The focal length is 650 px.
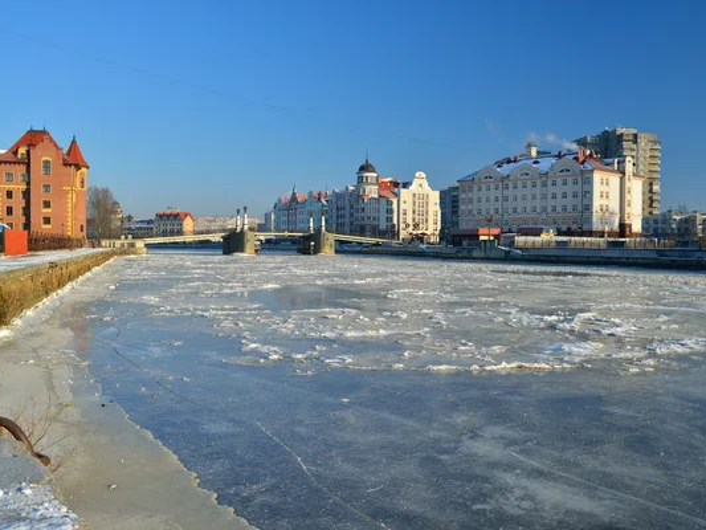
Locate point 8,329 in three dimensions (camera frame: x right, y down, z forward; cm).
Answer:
(-628, 117, 1176)

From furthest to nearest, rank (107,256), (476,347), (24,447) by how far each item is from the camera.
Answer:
(107,256)
(476,347)
(24,447)

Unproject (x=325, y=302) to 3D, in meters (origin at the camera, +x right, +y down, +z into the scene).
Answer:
(-0.78, 1.06, 18.23)

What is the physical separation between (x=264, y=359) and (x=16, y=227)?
65.1m

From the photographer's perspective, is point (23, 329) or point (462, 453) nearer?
point (462, 453)

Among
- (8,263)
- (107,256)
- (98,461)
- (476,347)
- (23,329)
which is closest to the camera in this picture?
(98,461)

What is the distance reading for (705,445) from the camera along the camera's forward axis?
17.5 feet

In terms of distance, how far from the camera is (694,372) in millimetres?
8355

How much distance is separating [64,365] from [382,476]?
5.65 meters

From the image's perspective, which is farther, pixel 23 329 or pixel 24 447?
pixel 23 329

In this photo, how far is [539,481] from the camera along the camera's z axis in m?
4.51

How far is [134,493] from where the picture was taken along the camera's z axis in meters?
4.11

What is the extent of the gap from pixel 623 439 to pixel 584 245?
220 feet

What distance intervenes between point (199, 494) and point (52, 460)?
124 centimetres

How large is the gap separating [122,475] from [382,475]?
1.80 metres

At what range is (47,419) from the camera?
228 inches

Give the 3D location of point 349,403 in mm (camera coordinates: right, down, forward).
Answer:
(-41, 1418, 6652)

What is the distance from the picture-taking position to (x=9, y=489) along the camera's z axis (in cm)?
296

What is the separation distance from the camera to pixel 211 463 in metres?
4.79

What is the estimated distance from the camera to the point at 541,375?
26.6ft

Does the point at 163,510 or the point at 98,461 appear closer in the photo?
the point at 163,510

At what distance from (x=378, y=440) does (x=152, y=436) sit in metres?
1.88

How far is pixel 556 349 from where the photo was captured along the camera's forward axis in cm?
1007
